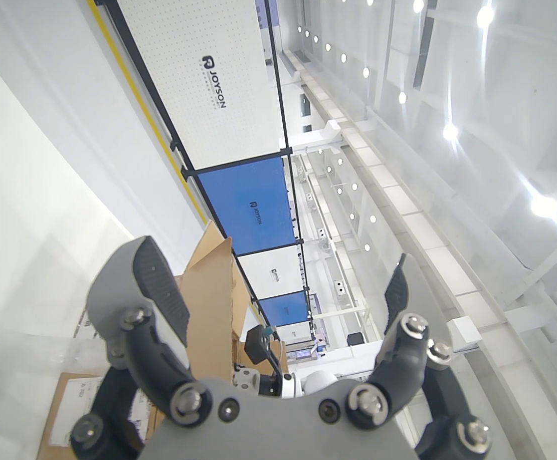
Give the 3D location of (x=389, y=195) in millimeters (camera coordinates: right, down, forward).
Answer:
(2766, -848, 5955)

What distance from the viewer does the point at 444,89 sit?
14.808ft

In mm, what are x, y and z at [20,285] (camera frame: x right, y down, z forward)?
(-321, 68, 273)

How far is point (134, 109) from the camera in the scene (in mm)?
1759

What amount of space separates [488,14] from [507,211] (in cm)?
311.8

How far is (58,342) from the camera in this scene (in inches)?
11.94

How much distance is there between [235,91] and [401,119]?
5.294 metres

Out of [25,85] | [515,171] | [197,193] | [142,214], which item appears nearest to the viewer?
[25,85]

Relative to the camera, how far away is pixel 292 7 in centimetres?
808.1

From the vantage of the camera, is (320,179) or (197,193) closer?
(197,193)

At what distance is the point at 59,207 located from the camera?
1.159 feet

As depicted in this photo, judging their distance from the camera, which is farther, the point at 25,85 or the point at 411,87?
the point at 411,87

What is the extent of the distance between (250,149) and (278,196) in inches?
25.60

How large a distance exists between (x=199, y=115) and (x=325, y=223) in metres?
5.853

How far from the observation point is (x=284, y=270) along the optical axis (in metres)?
3.738

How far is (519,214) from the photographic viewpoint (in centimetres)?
361.2

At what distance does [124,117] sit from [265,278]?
9.324ft

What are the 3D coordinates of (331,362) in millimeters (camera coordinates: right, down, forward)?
(1319, 3310, 5730)

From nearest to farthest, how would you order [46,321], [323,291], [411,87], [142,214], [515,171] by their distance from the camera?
[46,321] < [142,214] < [515,171] < [411,87] < [323,291]

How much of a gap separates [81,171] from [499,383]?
6.243 m

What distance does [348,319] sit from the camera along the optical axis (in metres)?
6.649

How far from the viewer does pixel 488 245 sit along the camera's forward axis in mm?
4221
